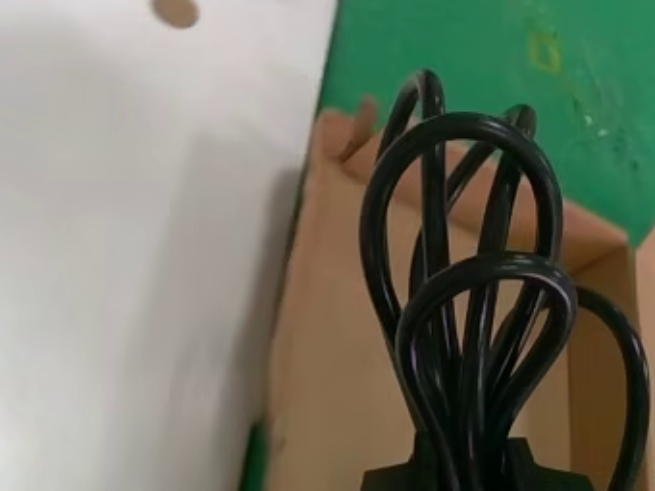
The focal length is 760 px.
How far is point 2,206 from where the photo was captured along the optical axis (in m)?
0.329

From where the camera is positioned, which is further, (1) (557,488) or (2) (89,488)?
(2) (89,488)

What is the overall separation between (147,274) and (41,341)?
0.052m

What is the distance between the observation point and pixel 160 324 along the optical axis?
1.115ft

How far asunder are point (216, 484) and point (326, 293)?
0.332 ft

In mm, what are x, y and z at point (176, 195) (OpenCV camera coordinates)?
(-71, -24, 369)

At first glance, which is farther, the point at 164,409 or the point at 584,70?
the point at 584,70

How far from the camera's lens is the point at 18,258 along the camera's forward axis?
323mm

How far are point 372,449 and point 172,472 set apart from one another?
0.092 meters

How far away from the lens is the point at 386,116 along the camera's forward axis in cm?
38.6

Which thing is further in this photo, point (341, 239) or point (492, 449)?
point (341, 239)

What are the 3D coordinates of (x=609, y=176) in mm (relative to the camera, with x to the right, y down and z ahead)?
(211, -52, 543)

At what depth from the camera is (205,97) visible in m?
0.398

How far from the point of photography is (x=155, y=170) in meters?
0.368

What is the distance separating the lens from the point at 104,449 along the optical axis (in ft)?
1.018

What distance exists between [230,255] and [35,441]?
115 millimetres

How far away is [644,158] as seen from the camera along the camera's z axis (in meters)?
0.578
